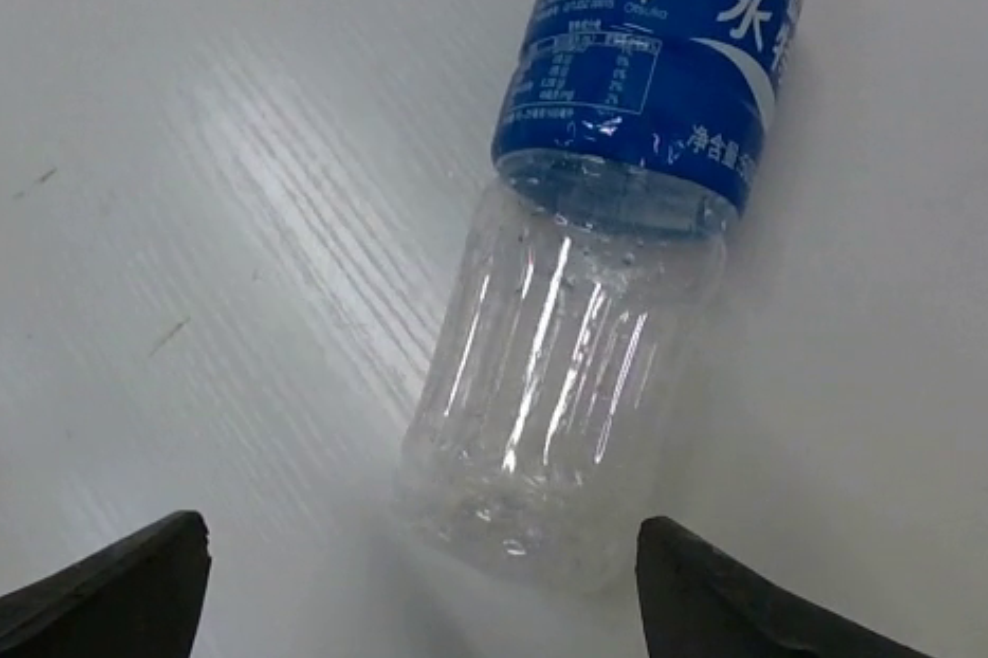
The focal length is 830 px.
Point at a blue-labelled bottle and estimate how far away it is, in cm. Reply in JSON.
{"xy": [659, 37], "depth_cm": 17.6}
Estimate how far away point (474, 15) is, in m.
0.241
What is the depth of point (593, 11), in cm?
18.1
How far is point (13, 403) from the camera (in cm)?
25.5
